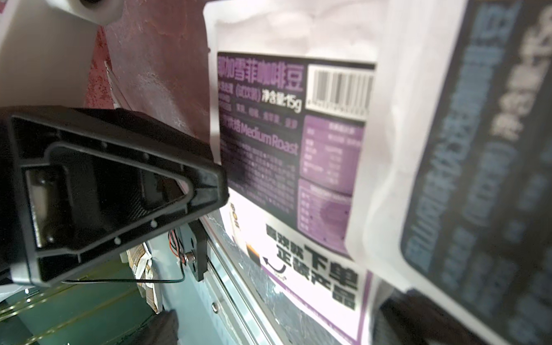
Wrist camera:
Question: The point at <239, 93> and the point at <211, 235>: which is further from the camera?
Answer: point at <211, 235>

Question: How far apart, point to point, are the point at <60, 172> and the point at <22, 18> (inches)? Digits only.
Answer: 2.5

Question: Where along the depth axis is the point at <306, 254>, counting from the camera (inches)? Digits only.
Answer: 4.6

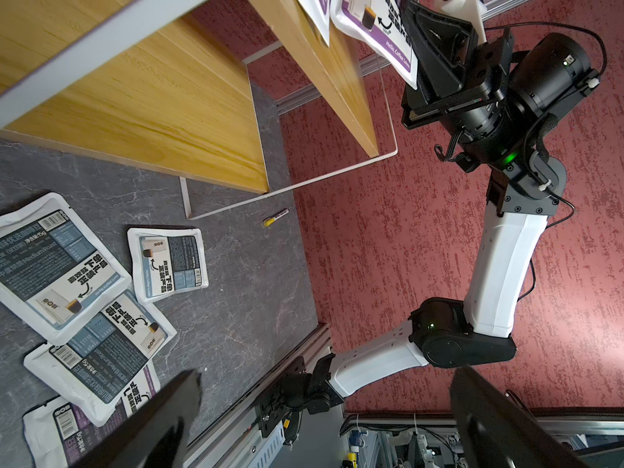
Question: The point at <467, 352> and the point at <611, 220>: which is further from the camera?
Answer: point at <611, 220>

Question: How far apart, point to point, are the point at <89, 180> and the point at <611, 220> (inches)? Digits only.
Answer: 40.9

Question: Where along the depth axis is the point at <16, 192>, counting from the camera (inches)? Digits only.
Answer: 11.2

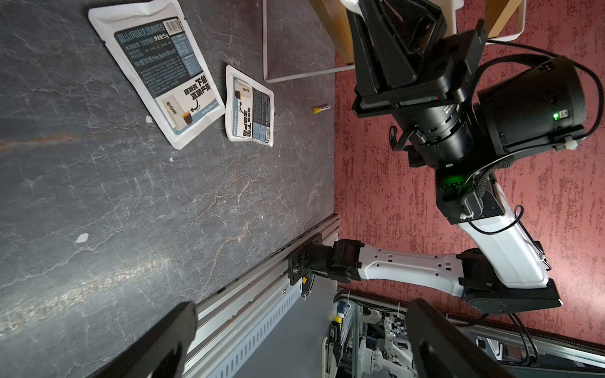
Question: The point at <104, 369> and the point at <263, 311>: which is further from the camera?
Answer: point at <263, 311>

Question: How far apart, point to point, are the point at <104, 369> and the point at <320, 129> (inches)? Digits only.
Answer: 25.8

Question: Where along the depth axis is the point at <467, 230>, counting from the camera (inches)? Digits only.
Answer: 11.3

